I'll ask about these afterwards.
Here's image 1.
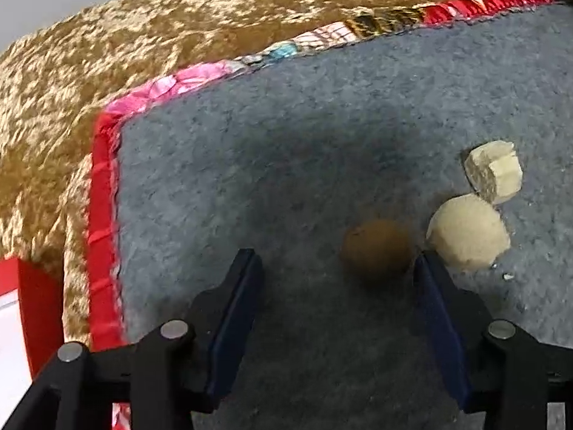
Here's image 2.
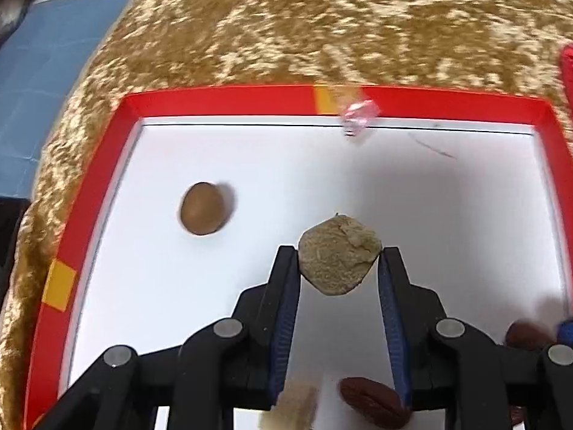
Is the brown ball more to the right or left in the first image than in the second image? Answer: right
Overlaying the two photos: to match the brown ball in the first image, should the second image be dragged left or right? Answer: right
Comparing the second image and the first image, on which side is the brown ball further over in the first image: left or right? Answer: right
